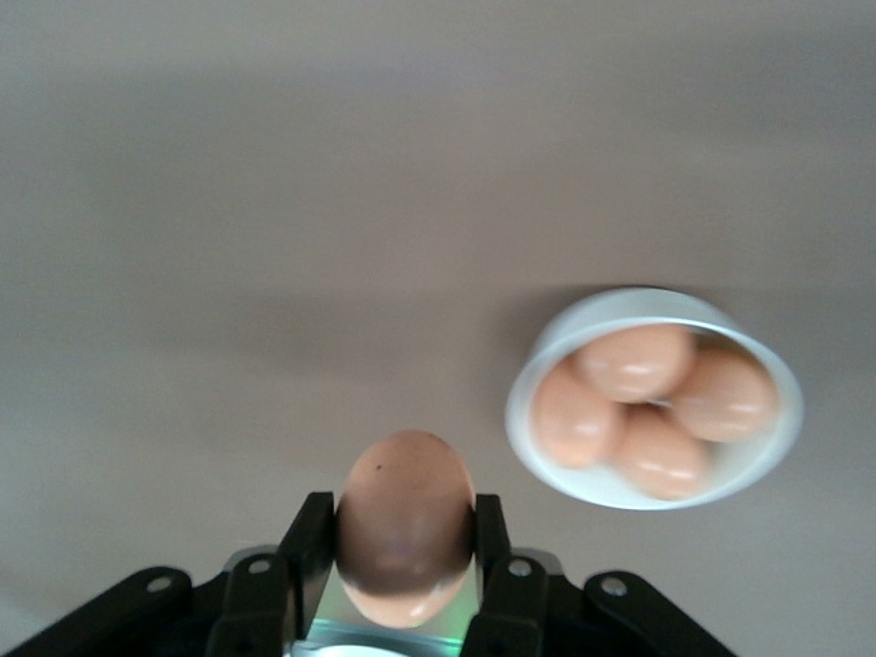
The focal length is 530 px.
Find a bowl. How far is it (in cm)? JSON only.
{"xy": [741, 461], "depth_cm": 24.8}
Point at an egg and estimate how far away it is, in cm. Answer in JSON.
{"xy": [405, 507], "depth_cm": 14.3}
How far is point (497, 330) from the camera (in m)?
0.280
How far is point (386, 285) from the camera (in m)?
0.276
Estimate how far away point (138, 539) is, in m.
0.479
